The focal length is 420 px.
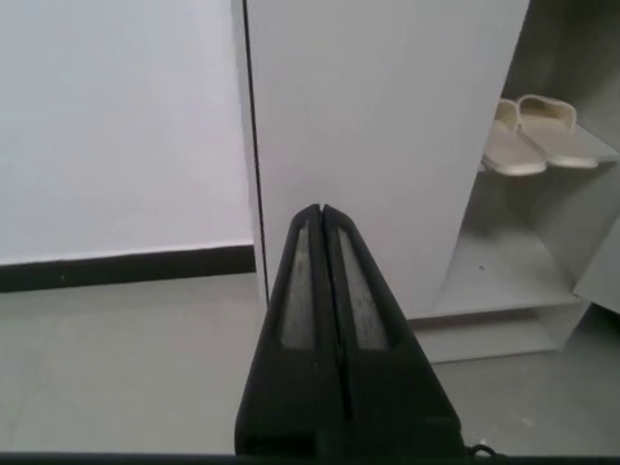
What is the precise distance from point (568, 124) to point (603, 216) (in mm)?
123

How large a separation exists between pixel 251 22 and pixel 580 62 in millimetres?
481

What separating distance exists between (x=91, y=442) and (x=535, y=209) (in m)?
0.737

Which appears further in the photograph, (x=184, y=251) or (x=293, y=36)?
(x=184, y=251)

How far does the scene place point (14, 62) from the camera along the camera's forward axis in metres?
0.518

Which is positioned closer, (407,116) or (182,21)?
(407,116)

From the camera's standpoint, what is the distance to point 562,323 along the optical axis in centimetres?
67.1

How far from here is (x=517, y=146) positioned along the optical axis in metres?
0.522

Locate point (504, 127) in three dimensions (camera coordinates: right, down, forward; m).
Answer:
(0.252, -0.137, 0.566)

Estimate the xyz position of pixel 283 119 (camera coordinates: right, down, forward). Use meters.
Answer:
(-0.024, -0.098, 0.366)

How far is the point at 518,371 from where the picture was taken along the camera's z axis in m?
0.673

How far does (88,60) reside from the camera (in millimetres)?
530

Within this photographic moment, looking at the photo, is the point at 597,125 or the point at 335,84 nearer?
the point at 335,84

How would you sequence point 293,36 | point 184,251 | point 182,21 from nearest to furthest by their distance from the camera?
1. point 293,36
2. point 182,21
3. point 184,251

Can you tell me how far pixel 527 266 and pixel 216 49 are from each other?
537 mm

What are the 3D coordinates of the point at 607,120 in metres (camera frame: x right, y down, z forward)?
(0.364, -0.137, 0.537)

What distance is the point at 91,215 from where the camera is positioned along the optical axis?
2.146ft

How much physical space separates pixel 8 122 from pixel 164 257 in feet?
0.990

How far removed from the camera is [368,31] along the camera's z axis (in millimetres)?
336

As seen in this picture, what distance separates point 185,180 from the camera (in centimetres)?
64.6

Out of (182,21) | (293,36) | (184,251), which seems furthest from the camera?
(184,251)

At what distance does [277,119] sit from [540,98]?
1.270 feet

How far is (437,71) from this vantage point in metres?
0.367
